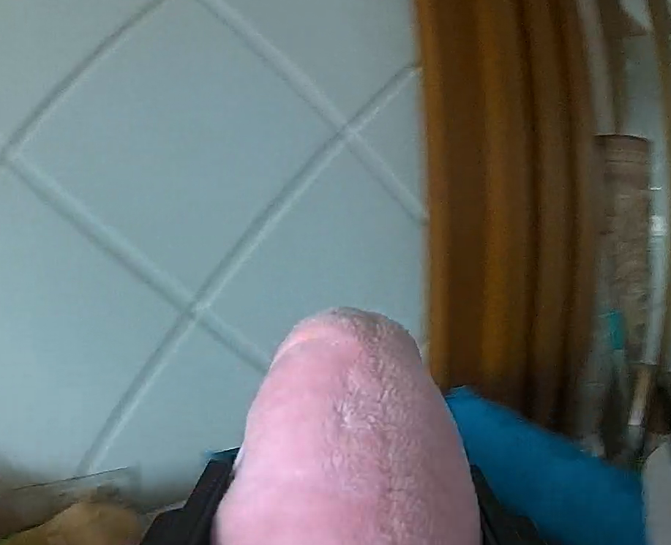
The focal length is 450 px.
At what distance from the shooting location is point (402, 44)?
0.857 metres

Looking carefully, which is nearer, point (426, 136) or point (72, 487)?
point (72, 487)

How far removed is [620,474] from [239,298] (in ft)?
2.075

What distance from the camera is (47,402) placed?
0.611 metres

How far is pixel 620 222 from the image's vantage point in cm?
107.2

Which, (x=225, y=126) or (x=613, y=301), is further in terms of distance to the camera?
(x=613, y=301)

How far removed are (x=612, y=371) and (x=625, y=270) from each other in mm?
286

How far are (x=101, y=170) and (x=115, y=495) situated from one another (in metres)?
0.555

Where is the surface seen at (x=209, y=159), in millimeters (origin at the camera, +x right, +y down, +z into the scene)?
(-206, -192, 714)

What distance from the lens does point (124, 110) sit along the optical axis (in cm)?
63.9

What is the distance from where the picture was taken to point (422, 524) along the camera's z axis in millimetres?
75

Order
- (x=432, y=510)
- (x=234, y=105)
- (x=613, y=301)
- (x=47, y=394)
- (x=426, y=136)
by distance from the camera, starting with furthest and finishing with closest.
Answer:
(x=613, y=301) > (x=426, y=136) > (x=234, y=105) > (x=47, y=394) > (x=432, y=510)

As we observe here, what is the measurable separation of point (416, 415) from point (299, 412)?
1.02 inches

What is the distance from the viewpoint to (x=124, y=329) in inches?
26.48

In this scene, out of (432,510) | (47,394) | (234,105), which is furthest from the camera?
(234,105)

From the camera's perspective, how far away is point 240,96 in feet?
2.382

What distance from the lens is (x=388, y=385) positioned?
0.099 m

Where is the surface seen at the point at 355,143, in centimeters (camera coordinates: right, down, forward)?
(3.7, -24.8, 83.3)

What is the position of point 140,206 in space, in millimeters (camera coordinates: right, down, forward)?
(-309, -115, 670)

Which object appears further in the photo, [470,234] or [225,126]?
[470,234]

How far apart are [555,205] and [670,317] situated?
721 millimetres

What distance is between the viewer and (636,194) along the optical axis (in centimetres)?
104.0

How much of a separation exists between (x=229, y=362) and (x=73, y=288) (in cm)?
30.0
